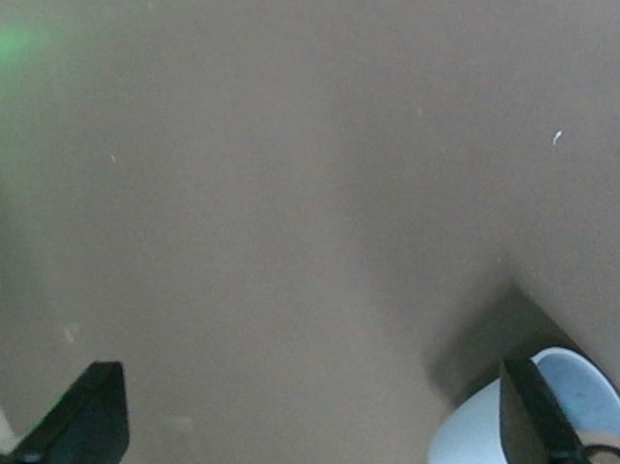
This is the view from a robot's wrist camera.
Q1. Measure the sideways offset of the cup at (468, 453) from the jaws. Reply in plain English.
A1. Around 7.3 cm right.

Q2. what depth is the cup at (468, 453) at
Reply in plain English.
A2. Around 35.4 cm.

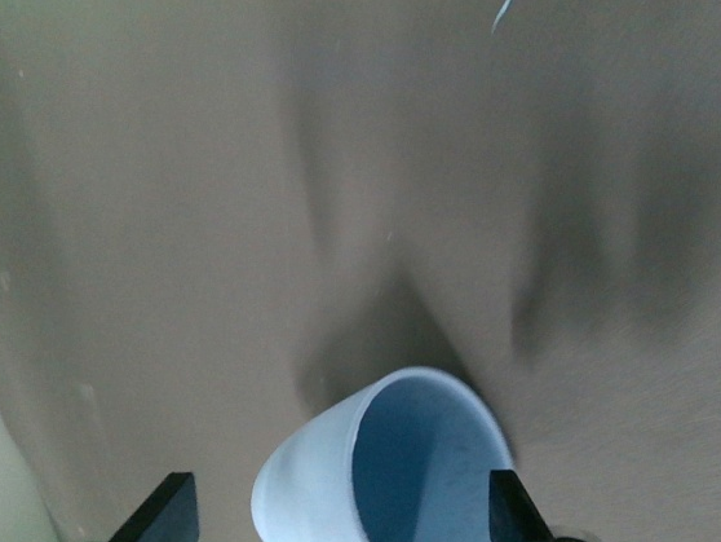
Q3. Measure the sideways offset of the cup at (334, 496) from the jaws. Reply in plain English.
A3. Around 0.2 cm left.

Q4. what depth is the cup at (334, 496) at
Reply in plain English.
A4. Around 15.0 cm.

